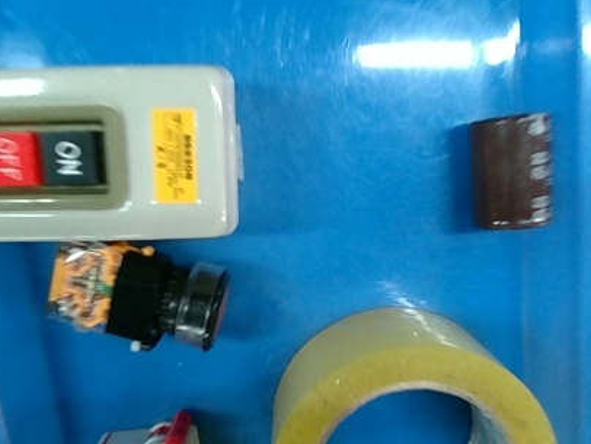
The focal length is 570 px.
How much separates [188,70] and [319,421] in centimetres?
13.2

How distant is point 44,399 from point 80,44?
0.152 m

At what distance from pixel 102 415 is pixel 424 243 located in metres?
0.165

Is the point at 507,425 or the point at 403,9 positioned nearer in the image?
the point at 507,425

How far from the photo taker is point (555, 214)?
22.7 centimetres

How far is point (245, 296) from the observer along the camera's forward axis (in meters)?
0.245

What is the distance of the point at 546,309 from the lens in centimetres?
23.9

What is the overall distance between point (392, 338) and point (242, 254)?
0.241 feet

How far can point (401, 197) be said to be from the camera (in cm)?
24.2

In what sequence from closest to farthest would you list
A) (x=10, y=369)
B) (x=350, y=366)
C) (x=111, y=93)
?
(x=111, y=93)
(x=350, y=366)
(x=10, y=369)

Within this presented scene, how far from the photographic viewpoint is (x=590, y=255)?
0.218m

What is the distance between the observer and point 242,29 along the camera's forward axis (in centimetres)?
23.1

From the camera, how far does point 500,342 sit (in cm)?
25.2

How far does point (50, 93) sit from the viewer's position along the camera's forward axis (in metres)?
0.181

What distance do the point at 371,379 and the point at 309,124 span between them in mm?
105

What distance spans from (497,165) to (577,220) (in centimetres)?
3.7

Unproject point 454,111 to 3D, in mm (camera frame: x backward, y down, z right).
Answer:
(-237, -45, 65)

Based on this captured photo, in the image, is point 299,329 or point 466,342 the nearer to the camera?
point 466,342

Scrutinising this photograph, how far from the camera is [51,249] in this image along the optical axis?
9.28 inches

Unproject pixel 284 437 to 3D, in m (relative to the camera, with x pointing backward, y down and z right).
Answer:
(-0.205, 0.081, -0.004)

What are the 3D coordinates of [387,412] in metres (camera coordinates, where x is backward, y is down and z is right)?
(-0.256, 0.089, 0.043)

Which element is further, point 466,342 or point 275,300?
point 275,300

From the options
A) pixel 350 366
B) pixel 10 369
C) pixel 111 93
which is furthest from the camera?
pixel 10 369
